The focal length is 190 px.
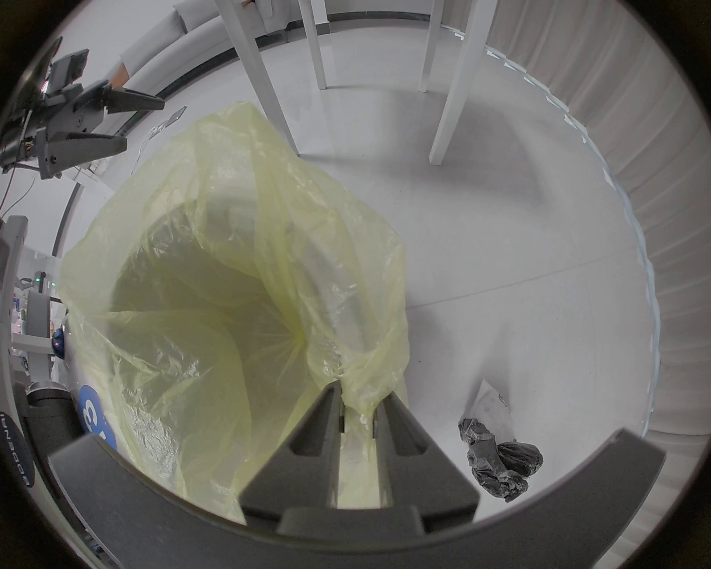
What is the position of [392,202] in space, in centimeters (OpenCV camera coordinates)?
(7.3, -16.1, 35.5)

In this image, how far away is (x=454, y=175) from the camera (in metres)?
0.360

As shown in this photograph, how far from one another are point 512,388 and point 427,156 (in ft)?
1.686

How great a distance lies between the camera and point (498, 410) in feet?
0.712

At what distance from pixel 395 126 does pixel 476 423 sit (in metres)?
0.653

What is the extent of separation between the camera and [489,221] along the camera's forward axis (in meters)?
0.333

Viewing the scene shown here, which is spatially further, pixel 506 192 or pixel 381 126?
pixel 381 126

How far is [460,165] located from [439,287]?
0.299 metres

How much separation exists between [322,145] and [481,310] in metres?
0.499

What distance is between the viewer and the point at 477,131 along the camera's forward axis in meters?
0.388

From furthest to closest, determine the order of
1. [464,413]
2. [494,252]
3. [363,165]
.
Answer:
[363,165] > [494,252] > [464,413]

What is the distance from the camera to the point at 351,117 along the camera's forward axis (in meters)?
0.418

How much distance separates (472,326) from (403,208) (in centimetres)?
25.3

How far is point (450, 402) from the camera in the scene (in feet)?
0.908

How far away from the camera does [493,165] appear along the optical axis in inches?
14.23

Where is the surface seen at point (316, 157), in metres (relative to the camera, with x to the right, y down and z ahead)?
(-0.091, -0.296, 0.393)

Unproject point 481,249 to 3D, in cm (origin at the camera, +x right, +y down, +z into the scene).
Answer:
(24.1, -6.9, 32.4)

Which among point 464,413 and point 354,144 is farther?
point 354,144

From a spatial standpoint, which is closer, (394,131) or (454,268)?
(454,268)

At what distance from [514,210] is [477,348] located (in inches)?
12.32

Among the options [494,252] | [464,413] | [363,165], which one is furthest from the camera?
[363,165]

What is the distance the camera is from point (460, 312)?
306mm

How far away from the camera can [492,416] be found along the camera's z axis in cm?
21.6
